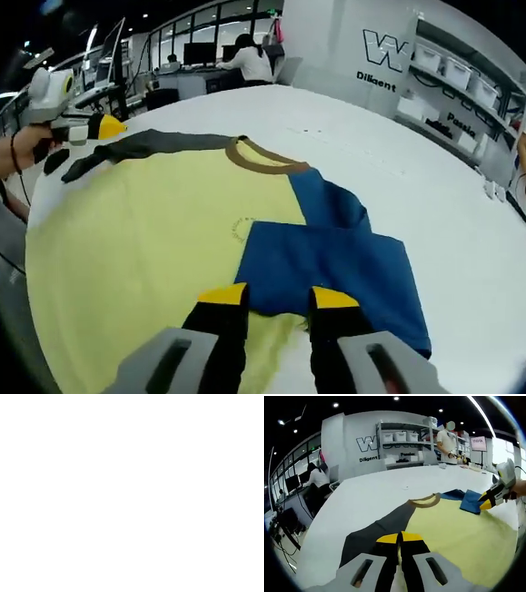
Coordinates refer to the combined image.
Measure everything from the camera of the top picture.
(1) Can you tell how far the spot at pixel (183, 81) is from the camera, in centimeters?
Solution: 187.8 centimeters
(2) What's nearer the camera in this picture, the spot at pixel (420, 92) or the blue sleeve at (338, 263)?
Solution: the blue sleeve at (338, 263)
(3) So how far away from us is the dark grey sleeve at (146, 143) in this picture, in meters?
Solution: 0.308 meters
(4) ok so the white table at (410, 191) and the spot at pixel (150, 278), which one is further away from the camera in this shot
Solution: the white table at (410, 191)
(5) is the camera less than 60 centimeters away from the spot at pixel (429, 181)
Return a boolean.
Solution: true
